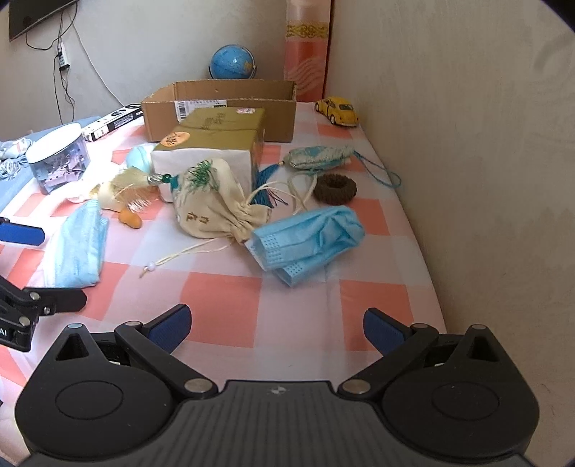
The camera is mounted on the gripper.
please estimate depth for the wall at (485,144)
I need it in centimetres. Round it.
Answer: 14cm
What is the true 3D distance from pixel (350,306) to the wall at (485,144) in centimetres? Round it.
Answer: 16cm
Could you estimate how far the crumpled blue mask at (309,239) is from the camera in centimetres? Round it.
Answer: 18cm
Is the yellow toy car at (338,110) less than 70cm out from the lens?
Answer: yes
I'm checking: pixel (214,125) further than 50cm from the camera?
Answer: no
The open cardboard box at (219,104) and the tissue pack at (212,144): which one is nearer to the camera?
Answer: the tissue pack
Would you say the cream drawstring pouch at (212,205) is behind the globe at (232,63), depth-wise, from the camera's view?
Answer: no
